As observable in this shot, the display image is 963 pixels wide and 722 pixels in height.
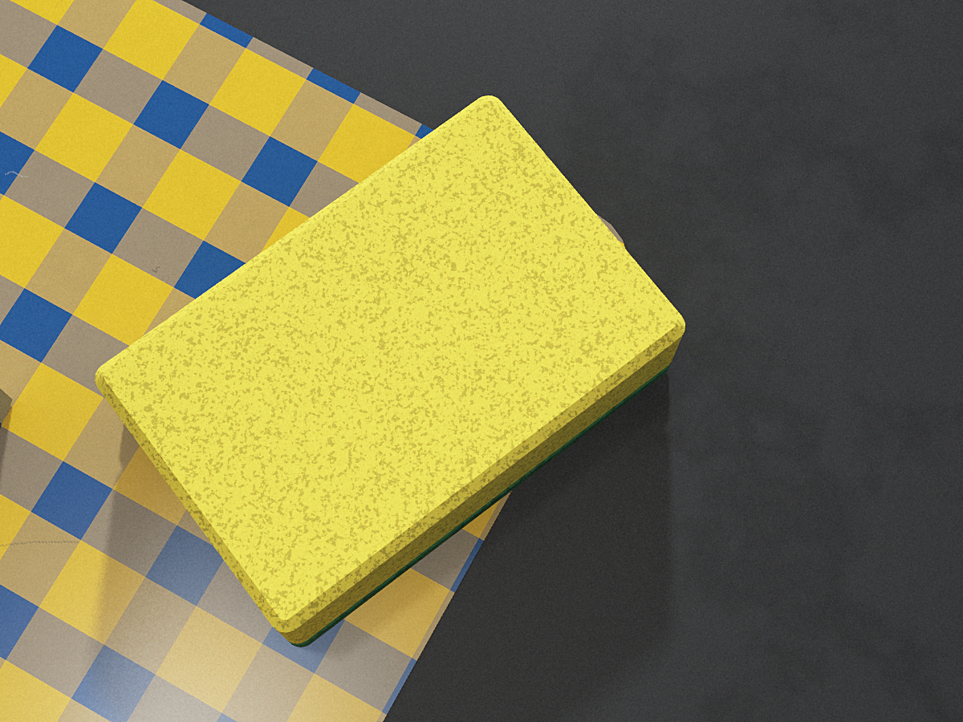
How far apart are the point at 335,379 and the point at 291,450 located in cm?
1.6

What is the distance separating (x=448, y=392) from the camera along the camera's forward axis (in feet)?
1.01

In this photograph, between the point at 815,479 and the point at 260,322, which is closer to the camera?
the point at 260,322

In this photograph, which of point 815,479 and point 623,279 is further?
point 815,479

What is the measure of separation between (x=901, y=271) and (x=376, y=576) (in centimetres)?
13.0

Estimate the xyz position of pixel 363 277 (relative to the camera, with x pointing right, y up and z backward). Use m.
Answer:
(-0.023, 0.016, -0.315)

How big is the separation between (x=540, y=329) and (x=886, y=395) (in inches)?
3.13

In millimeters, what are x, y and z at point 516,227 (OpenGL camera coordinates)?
(7, 26, -318)

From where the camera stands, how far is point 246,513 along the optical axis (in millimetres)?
303

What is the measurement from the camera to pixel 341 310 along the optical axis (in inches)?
12.33

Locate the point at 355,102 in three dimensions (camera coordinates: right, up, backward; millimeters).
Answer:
(-28, 57, -357)

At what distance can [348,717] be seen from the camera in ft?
1.06

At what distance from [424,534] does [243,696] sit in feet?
0.17

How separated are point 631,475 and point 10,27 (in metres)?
0.17

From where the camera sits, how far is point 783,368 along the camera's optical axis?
34.2cm

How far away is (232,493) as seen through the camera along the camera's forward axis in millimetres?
303

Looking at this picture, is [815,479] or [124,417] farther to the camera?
[815,479]

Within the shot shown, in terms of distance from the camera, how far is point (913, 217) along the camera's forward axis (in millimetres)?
351

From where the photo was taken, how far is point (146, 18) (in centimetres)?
36.3

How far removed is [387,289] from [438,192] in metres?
0.02

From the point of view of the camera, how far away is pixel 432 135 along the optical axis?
32.4 cm
